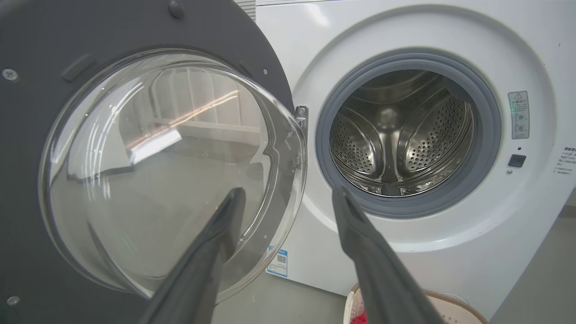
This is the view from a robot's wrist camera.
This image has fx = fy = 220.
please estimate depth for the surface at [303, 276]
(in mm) Approx. 646 millimeters.
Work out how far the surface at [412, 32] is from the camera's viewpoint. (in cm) Approx. 35.6 centimeters.
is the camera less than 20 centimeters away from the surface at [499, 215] Nope.
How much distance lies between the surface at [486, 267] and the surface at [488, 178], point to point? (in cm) Approx. 19.0 centimeters.
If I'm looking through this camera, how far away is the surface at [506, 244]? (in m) Approx. 0.402 meters.
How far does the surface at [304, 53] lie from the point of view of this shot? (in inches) Approx. 16.5 inches.
